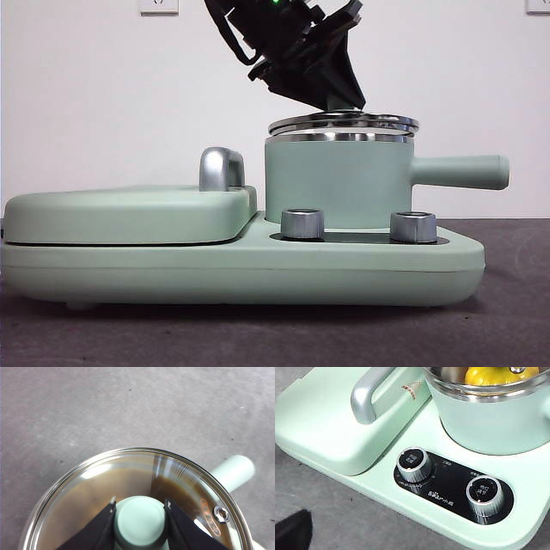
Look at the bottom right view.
(1) Based on this wrist cam shot, is the pumpkin seen at 496,371 left of where the TCP is now? Reply YES or NO.
Solution: NO
(2) What's the along-axis gap between the gripper tips and the pumpkin seen at 496,371? I need it in centimeters.
Solution: 27.0
(3) what sideways move puts the gripper in line with the pot seen at 507,420? I need it in centimeters. Positive means right.
Solution: +5.4
(4) Tell me the along-axis distance from the gripper's tips to the pot seen at 507,420. I need it in centimeters.
Solution: 21.9
